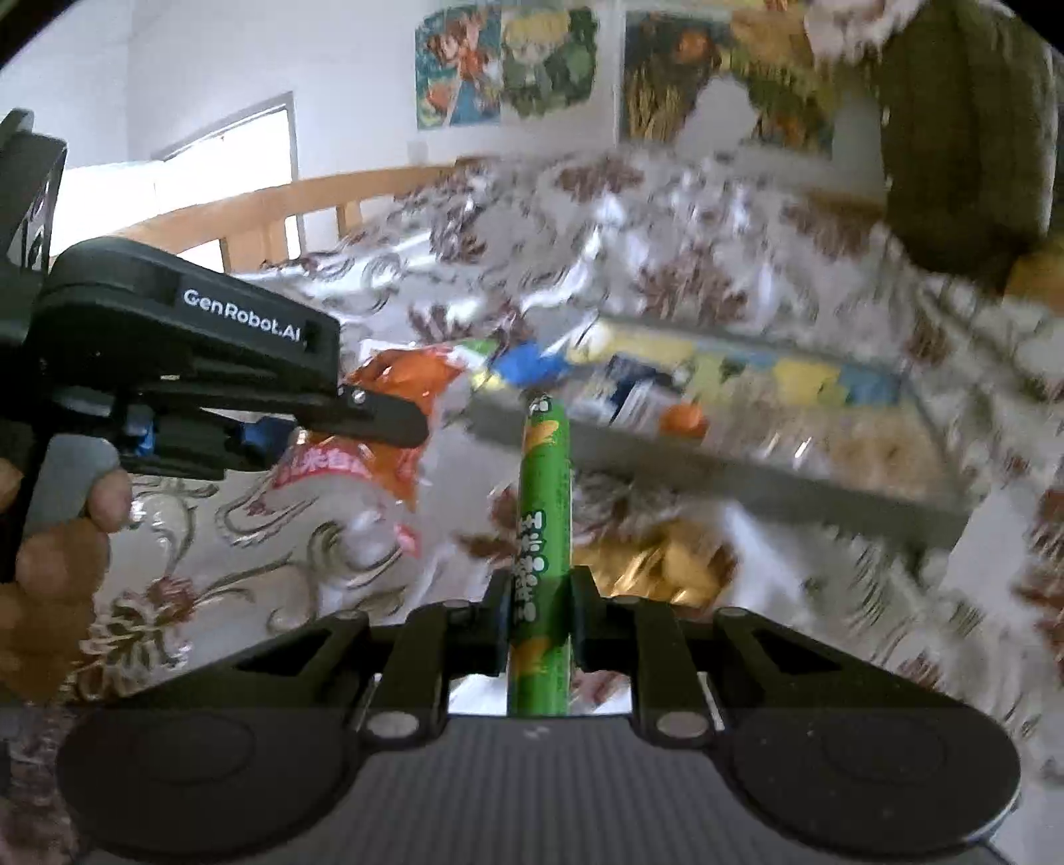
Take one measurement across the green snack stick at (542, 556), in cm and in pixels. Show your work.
True size: about 1.4 cm
Edges: (516, 555), (569, 557)
Apparent size = sqrt((569 - 516)^2 + (557 - 555)^2) = 53 px
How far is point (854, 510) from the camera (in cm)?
25.3
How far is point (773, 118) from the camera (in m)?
0.865
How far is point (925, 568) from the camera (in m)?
0.232
